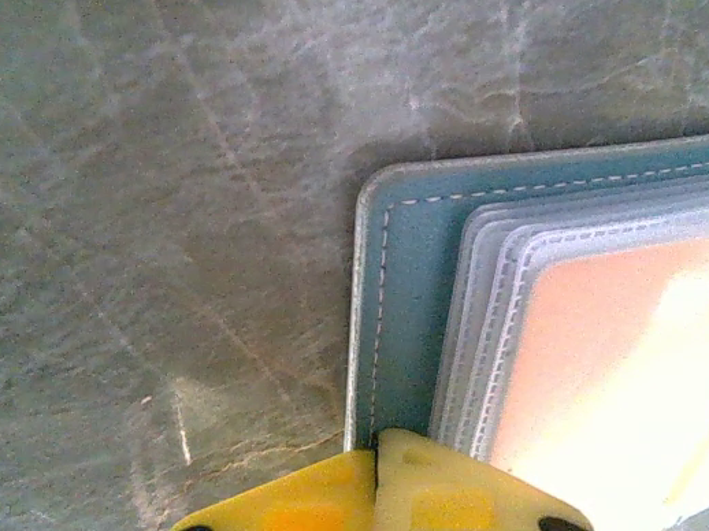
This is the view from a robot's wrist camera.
Input: Say the depth of the spot at pixel [66, 530].
Output: around 8.1 cm
Input: distance camera the spot at pixel [29, 444]
Output: around 7.1 cm
Input: Can you tell how far the spot at pixel [392, 390] is from the camera?
Output: around 8.2 cm
Input: What's the z-distance of the spot at pixel [457, 307] from the camera?
Output: around 7.3 cm
Input: In this image, which is closer: the spot at pixel [394, 396] or the spot at pixel [513, 10]?
Output: the spot at pixel [513, 10]
